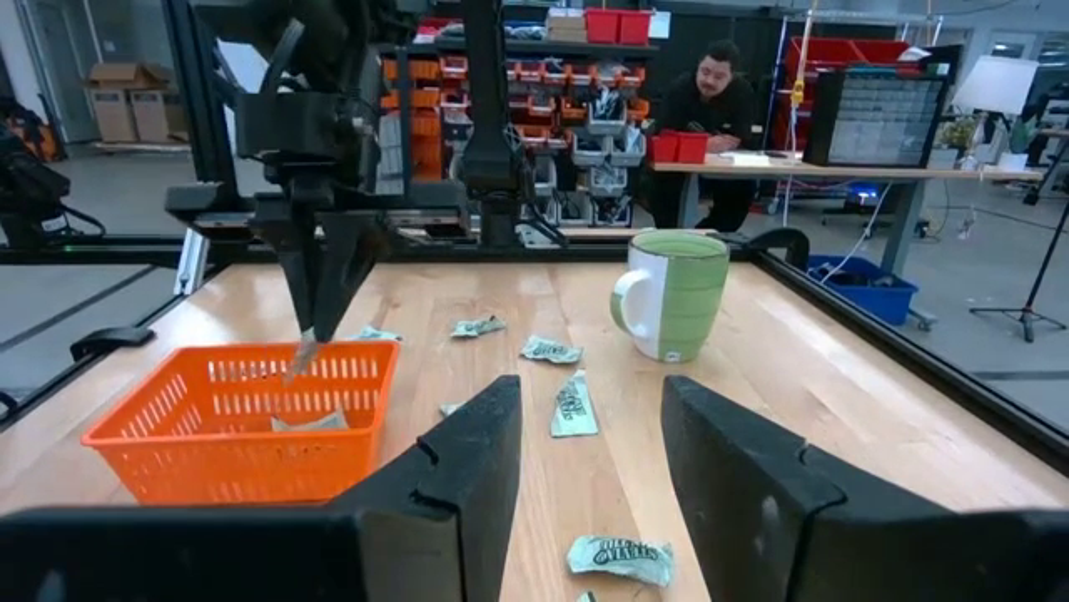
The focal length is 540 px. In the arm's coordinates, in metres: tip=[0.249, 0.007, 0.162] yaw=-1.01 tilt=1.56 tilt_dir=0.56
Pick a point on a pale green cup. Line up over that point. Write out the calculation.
Pale green cup: at (670, 286)
Going straight down, the gripper lands: below the picture
Error right in the picture ≈ 0.103 m
Error up in the picture ≈ 0.333 m
Picture right, in the arm's axes = (cos(yaw), sin(yaw)) = (cos(-1.01), sin(-1.01)) = (0.532, -0.847)
Picture up, in the arm's axes = (-sin(yaw), cos(yaw)) = (0.847, 0.532)
Move = error right × picture right + error up × picture up = 0.103 × (0.532, -0.847) + 0.333 × (0.847, 0.532) = (0.337, 0.090) m
Target = tip + move = (0.249, 0.007) + (0.337, 0.090) = (0.586, 0.097) m
Distance to move = √(0.337² + 0.090²) = 0.349 m
Already lined up (within 0.02 m)? 0.349 ≥ 0.02, so no
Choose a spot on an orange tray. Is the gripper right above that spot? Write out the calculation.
Orange tray: at (187, 443)
Going straight down, the gripper lands: below the picture
Error right in the picture ≈ -0.190 m
Error up in the picture ≈ 0.141 m
Picture right, in the arm's axes = (cos(yaw), sin(yaw)) = (cos(-1.01), sin(-1.01)) = (0.532, -0.847)
Picture up, in the arm's axes = (-sin(yaw), cos(yaw)) = (0.847, 0.532)
Move = error right × picture right + error up × picture up = -0.190 × (0.532, -0.847) + 0.141 × (0.847, 0.532) = (0.018, 0.236) m
Target = tip + move = (0.249, 0.007) + (0.018, 0.236) = (0.267, 0.243) m
Distance to move = √(0.018² + 0.236²) = 0.237 m
Lined up (within 0.02 m)? 0.237 ≥ 0.02, so no
